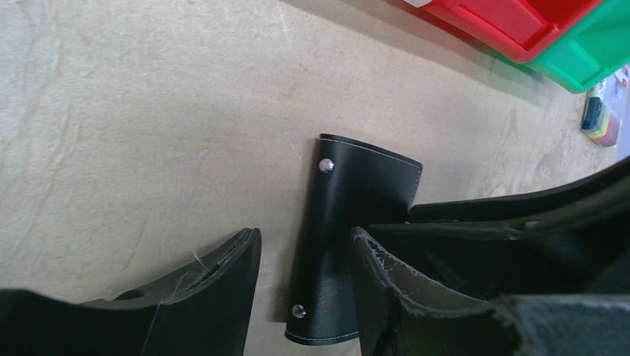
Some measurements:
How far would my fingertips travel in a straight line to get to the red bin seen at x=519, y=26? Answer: 0.192 meters
